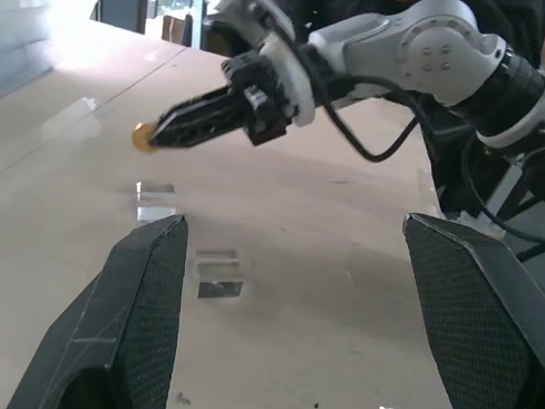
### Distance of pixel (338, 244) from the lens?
35.5cm

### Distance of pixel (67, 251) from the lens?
28.8cm

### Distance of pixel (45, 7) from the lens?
46.7cm

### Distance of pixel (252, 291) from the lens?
29.3cm

